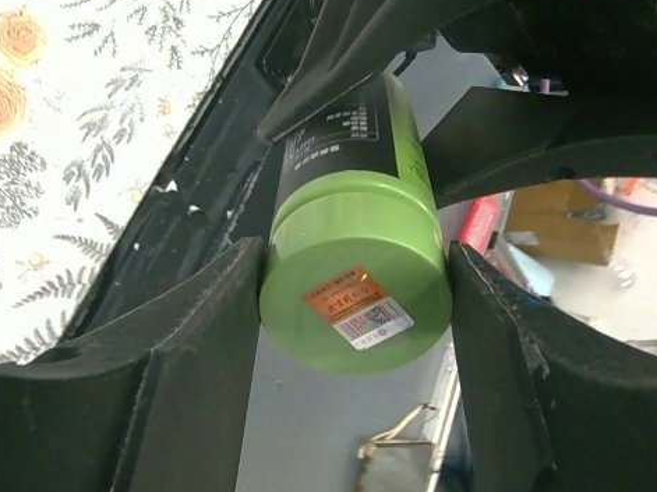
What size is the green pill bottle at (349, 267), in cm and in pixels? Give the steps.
Real size ≈ 8.2 cm
Edges: (325, 110), (366, 373)
Size in pixels = √((366 - 325)² + (373 - 110)²) = 266 px
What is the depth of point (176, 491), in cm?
7.9
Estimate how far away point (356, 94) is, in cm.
18.5
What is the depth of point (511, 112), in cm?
19.9
